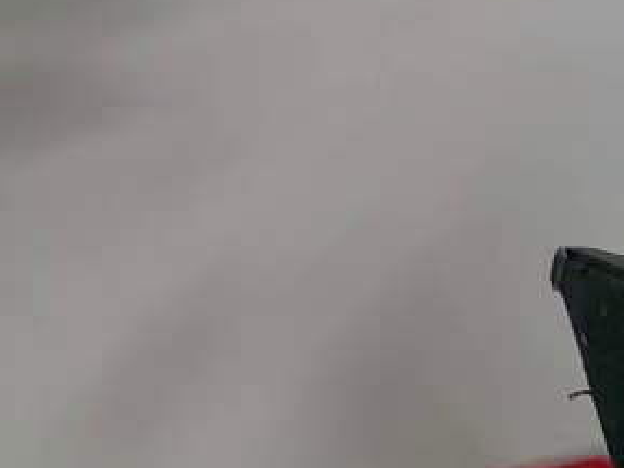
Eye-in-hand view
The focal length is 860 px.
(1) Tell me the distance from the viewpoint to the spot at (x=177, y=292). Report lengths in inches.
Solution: 8.6 inches.
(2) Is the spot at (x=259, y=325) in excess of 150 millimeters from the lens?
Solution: Yes.
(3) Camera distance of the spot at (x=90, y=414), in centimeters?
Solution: 19.0 centimeters.
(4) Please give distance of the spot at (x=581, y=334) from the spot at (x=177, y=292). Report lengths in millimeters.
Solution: 134 millimeters.
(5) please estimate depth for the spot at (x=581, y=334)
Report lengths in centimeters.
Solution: 10.3 centimeters.
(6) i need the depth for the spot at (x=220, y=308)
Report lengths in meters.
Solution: 0.218 meters.
